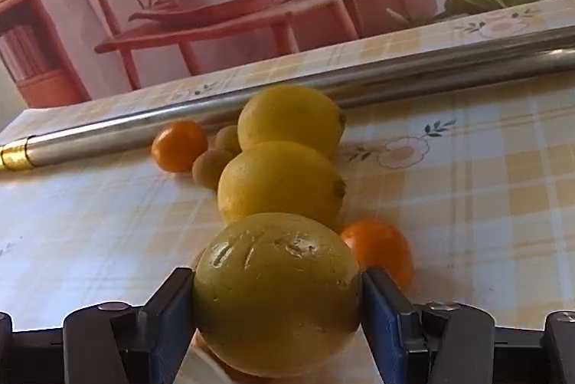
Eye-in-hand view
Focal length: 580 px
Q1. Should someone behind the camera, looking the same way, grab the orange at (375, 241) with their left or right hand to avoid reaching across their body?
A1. Right.

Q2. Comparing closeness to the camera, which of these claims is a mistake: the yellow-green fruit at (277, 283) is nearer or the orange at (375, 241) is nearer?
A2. The orange is nearer.

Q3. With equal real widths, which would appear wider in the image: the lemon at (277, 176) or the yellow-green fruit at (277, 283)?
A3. The yellow-green fruit.

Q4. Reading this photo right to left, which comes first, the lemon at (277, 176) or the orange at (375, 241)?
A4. The orange.

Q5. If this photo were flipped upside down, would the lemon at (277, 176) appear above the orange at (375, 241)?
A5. No.

